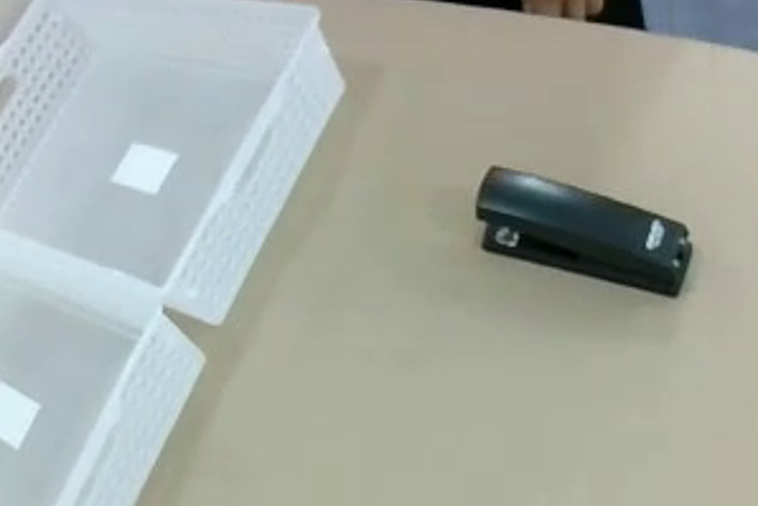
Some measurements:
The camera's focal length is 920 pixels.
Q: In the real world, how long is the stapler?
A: approximately 11.7 cm
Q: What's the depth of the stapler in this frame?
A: approximately 46.8 cm
